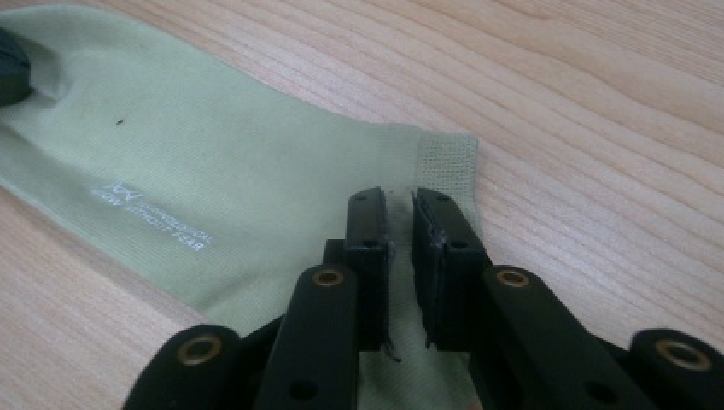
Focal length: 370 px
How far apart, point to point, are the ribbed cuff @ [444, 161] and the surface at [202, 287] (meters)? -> 0.071 m.
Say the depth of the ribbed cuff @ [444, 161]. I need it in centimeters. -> 10.1 cm.
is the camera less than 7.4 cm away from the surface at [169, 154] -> No.
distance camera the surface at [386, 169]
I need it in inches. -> 4.0 in.
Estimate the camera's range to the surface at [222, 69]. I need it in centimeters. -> 11.8 cm.
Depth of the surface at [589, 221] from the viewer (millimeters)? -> 116 mm.
